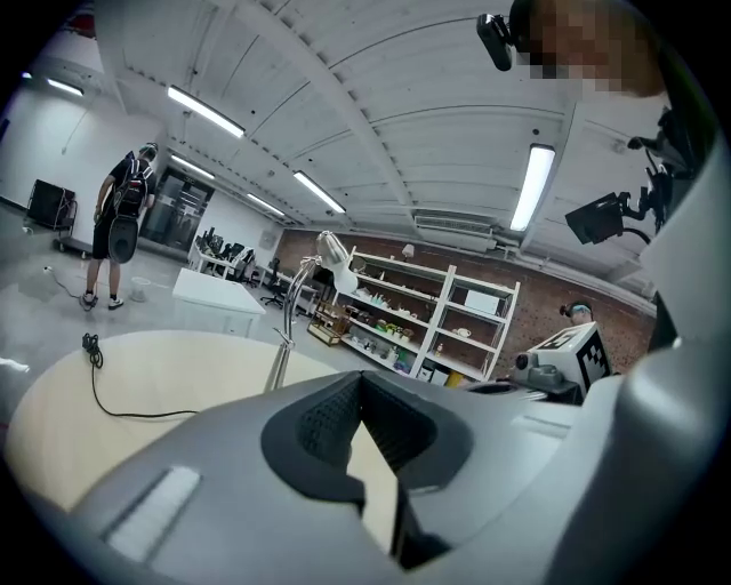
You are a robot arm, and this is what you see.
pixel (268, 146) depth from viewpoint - 230.4 cm
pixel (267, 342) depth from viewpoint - 233.5 cm
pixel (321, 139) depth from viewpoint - 195.2 cm
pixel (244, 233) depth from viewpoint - 481.2 cm
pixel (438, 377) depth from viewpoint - 228.0 cm
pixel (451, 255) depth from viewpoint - 317.5 cm
